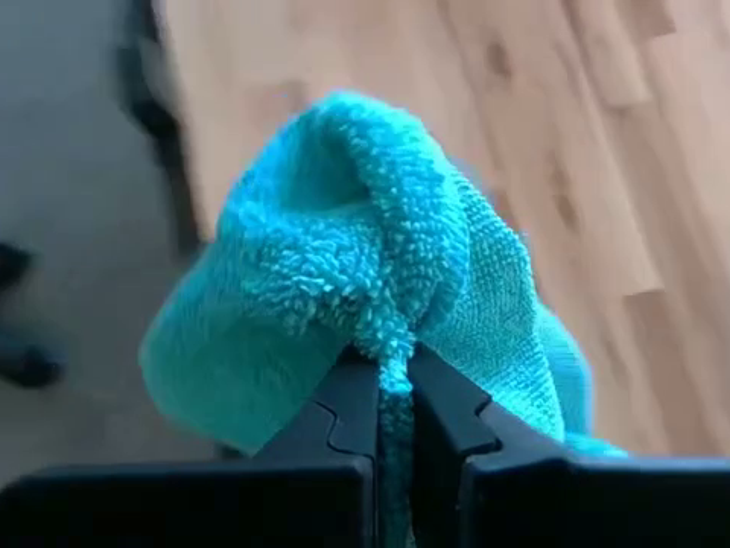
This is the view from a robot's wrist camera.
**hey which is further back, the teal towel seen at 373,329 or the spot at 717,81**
spot at 717,81

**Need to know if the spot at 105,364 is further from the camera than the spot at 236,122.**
yes

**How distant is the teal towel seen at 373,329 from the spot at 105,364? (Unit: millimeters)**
1179

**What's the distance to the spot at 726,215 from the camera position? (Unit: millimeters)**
384

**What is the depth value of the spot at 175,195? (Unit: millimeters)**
359

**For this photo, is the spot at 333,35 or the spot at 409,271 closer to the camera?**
spot at 409,271

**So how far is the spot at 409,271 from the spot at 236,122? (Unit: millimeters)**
316

